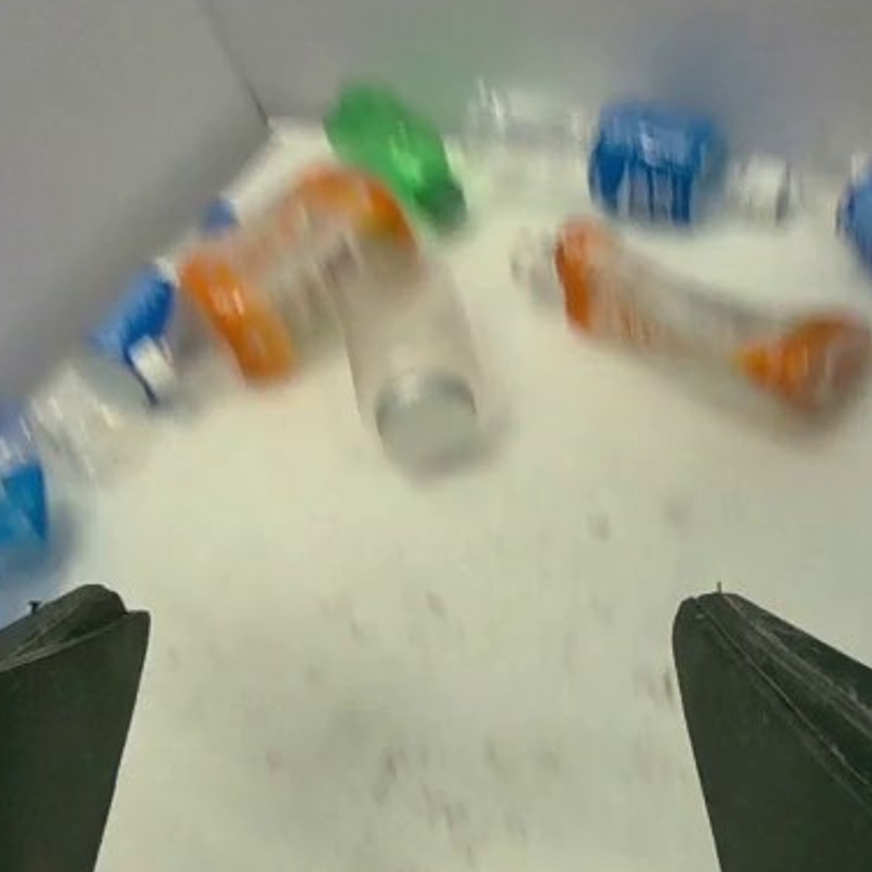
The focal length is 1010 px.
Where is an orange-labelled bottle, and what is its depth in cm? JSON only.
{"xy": [791, 353], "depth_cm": 47.4}
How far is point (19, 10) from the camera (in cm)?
69.6
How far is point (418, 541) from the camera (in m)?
0.543
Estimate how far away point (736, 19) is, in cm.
56.2
